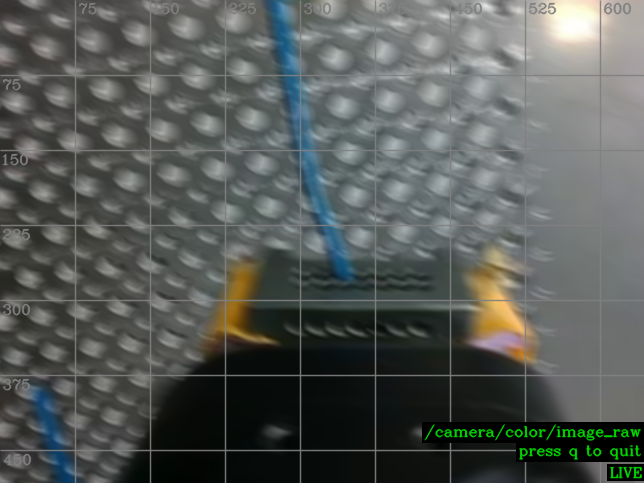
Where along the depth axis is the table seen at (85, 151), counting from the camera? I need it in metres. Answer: 0.278
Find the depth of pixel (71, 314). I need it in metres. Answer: 0.304
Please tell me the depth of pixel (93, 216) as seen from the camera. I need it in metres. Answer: 0.287
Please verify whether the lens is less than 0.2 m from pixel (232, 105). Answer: No.
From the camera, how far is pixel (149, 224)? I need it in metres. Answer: 0.287
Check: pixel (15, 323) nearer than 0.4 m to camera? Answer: Yes.
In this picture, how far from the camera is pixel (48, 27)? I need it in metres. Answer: 0.262
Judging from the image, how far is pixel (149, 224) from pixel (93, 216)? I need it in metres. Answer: 0.026
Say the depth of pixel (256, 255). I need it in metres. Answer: 0.288
